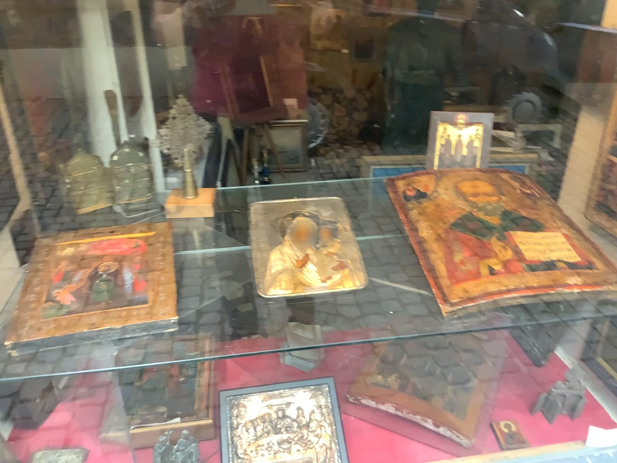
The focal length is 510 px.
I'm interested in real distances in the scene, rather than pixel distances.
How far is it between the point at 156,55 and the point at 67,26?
10 cm

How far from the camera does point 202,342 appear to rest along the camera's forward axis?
87cm

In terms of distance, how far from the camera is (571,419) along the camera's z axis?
48.4 inches

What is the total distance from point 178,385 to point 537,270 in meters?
0.70

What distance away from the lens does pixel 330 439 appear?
3.63 ft

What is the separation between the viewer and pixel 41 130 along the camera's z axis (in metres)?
0.63

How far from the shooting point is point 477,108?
0.71 m

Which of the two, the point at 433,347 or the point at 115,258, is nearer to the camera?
the point at 433,347

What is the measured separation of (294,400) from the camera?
1152mm

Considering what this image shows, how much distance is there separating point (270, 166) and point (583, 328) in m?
1.03

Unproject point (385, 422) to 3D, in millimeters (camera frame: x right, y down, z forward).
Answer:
(191, 440, 1191)

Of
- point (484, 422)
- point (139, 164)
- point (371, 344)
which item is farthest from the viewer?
point (484, 422)

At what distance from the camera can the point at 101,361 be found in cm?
85

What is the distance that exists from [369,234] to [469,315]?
30 cm

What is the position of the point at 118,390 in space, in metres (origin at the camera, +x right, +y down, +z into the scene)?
(-0.37, 0.32, 1.04)

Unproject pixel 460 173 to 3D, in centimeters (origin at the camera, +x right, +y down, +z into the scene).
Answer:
(24, -9, 77)

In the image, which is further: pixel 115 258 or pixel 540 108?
pixel 115 258

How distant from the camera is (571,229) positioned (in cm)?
86

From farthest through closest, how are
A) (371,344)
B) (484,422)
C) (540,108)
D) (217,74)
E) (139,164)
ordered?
(484,422) > (371,344) > (540,108) > (139,164) > (217,74)

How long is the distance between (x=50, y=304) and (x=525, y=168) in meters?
0.85

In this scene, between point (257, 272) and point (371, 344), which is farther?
point (371, 344)

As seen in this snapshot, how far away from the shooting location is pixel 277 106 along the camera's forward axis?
667 mm

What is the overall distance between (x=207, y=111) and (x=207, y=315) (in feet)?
1.25
